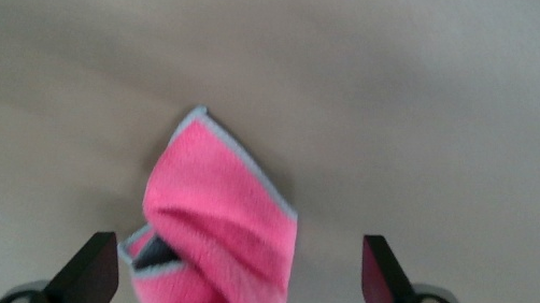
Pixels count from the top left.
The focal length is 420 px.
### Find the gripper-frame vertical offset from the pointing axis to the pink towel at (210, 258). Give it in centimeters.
down by 4.4

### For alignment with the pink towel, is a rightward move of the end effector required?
no

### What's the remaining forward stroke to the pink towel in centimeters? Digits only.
7.0

